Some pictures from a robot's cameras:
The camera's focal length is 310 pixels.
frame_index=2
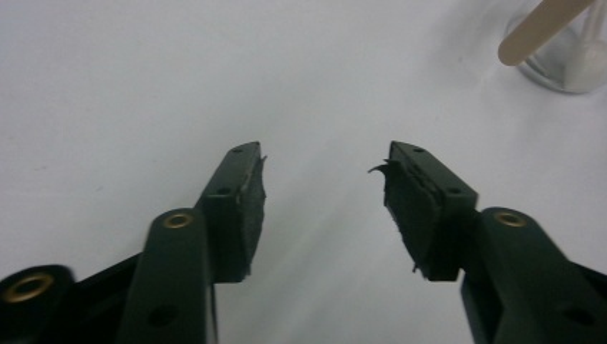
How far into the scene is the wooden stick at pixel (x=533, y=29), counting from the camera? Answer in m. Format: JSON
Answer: {"result_m": 0.159}
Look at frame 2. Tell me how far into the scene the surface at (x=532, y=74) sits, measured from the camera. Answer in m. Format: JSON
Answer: {"result_m": 0.221}
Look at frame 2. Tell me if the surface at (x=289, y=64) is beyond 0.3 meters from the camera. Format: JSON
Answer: {"result": false}
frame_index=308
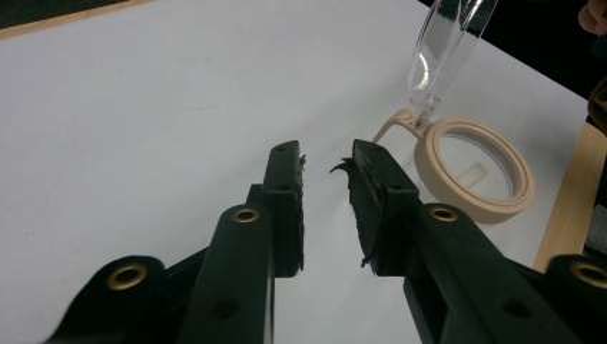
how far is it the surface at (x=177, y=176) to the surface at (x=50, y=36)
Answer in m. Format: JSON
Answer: {"result_m": 0.210}
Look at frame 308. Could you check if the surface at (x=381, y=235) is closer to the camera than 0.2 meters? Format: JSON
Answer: {"result": true}
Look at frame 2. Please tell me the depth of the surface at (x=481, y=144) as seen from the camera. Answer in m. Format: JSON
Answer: {"result_m": 0.197}
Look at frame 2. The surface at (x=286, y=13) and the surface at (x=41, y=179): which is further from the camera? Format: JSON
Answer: {"result": "surface at (x=286, y=13)"}
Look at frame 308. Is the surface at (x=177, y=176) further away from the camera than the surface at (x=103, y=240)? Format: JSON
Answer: {"result": true}
